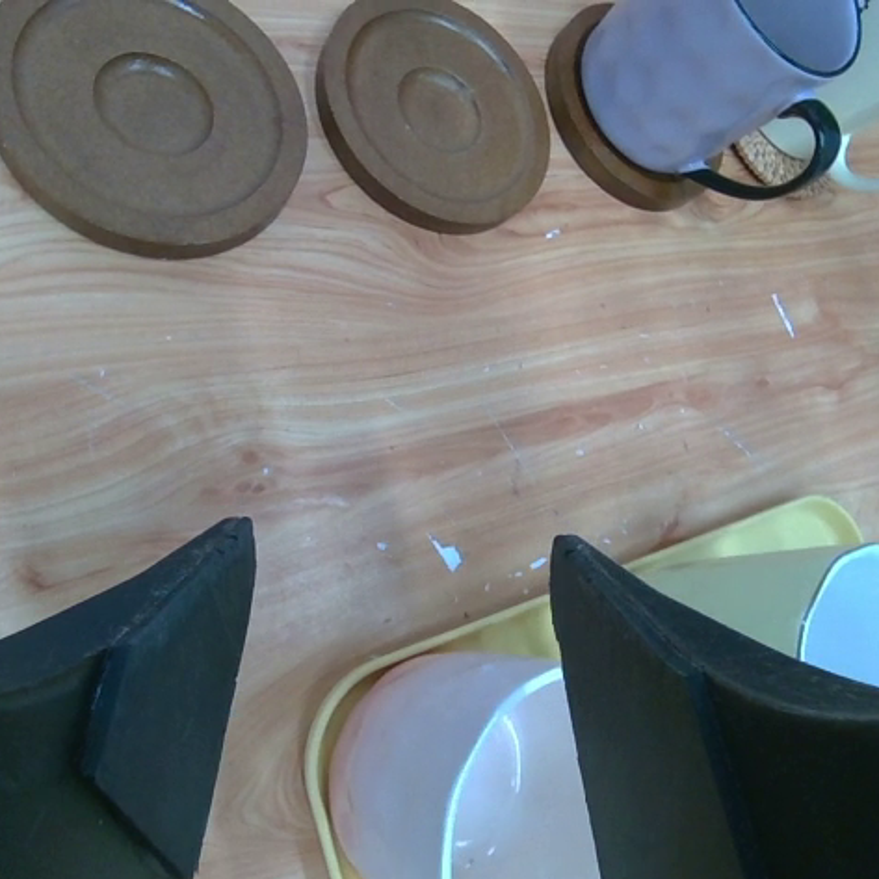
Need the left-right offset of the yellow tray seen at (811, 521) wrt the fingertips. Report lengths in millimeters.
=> I'd say 207 mm to the right.
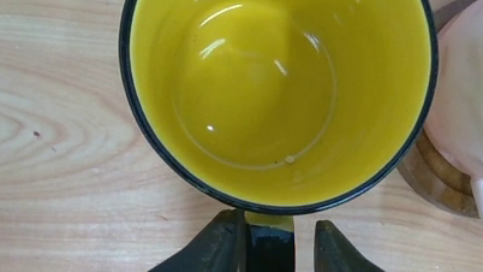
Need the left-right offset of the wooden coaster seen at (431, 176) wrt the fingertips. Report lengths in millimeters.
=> I'd say 73 mm to the right.
